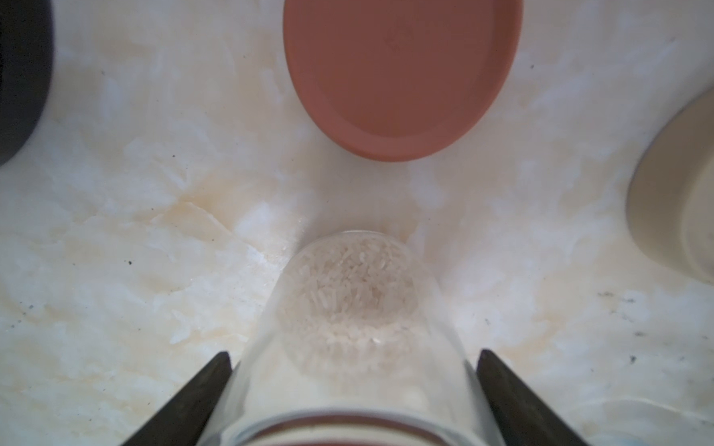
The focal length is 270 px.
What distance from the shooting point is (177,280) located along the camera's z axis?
154 millimetres

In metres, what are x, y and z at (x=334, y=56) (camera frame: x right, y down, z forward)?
(-0.008, -0.055, 0.094)

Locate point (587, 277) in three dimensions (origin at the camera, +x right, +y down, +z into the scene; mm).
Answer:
(117, 26, 139)

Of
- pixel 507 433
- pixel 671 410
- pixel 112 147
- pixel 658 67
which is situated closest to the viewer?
pixel 507 433

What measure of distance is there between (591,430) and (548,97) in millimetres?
199

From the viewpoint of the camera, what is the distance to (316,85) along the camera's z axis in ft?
0.321

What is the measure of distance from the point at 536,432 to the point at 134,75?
0.607 feet

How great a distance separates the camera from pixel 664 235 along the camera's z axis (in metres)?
0.123

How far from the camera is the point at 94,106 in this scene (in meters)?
0.122

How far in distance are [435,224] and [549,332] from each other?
91mm

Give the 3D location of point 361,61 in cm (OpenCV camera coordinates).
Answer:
(0.1, -5.3, 9.4)

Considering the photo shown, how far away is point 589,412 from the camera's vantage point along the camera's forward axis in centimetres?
17.3

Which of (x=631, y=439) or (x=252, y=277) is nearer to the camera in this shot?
(x=252, y=277)

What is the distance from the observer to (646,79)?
0.351 feet

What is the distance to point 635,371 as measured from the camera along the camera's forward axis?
0.159 m

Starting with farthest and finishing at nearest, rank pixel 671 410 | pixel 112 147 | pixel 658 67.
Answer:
pixel 671 410
pixel 112 147
pixel 658 67

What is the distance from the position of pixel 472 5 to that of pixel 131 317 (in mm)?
230

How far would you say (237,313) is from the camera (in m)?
0.161

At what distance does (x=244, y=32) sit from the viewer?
0.355ft

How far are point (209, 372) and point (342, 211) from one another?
80 millimetres

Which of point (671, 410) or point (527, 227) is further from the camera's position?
point (671, 410)

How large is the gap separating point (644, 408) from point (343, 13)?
0.855 feet
